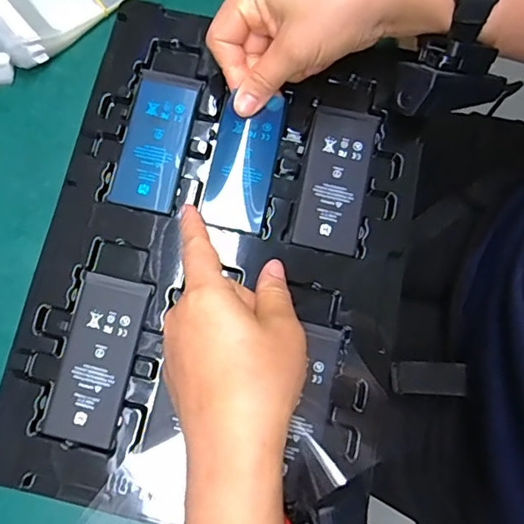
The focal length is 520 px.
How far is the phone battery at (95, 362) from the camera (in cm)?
32.3
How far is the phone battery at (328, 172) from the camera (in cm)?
34.9
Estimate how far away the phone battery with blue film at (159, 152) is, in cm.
35.7
